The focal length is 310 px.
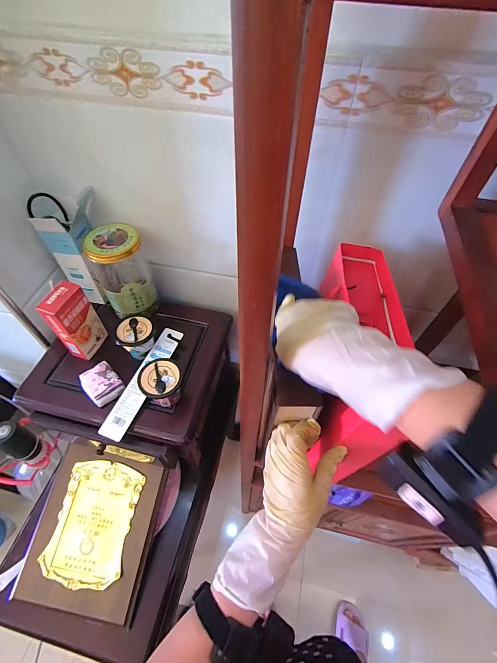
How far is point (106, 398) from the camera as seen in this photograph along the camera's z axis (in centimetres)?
55.2

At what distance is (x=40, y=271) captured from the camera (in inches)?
24.77

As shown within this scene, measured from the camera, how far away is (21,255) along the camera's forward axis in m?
0.585

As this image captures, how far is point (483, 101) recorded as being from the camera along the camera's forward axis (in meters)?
0.353

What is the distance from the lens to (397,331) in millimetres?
379

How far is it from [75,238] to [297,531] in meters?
0.593

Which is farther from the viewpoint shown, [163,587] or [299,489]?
[163,587]

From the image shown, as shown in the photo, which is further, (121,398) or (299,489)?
(121,398)

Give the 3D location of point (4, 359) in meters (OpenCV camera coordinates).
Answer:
(-0.882, 0.102, 1.115)

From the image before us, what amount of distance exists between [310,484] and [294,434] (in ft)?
0.185

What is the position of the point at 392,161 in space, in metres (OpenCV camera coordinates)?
(0.198, -0.234, 0.423)

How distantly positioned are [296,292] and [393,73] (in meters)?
0.268

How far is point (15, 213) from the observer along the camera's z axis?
0.558 metres

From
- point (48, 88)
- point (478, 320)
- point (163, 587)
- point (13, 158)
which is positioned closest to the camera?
point (478, 320)

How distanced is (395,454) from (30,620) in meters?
0.756

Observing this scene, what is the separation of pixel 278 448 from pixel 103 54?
0.532 m

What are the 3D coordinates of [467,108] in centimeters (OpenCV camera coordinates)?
(25.6, -26.0, 36.0)

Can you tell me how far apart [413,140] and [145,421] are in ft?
1.928

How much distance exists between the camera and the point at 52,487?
2.121 feet

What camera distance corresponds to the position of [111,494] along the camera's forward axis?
639mm

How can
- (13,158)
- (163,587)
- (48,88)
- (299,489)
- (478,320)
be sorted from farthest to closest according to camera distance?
(163,587)
(13,158)
(48,88)
(299,489)
(478,320)

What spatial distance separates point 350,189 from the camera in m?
0.461

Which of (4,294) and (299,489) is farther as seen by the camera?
(4,294)
